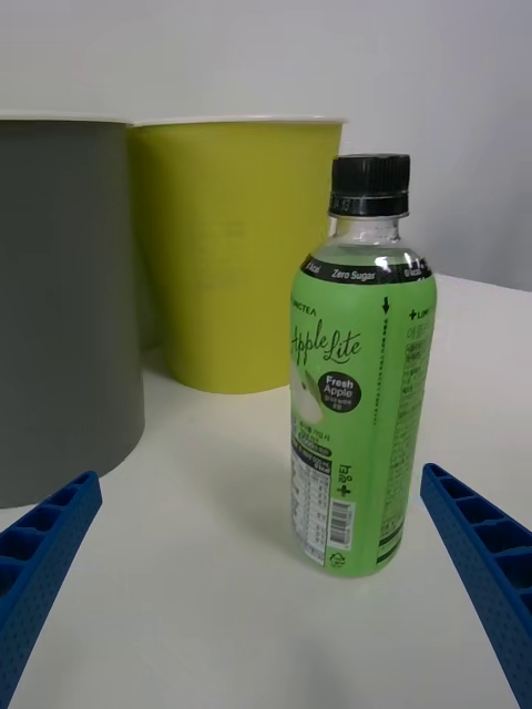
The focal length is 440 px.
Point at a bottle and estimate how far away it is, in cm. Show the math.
Pixel: (364, 412)
Edge pixels: (290, 365), (428, 365)
Apparent size = 428 - 290 = 138 px
Physical size: about 6.1 cm
Distance = focal length * physical size / apparent size = 440 * 6.1 / 138 = 19.4 cm
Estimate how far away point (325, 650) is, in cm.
20.1
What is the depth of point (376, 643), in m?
0.204
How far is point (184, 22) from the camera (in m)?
0.425
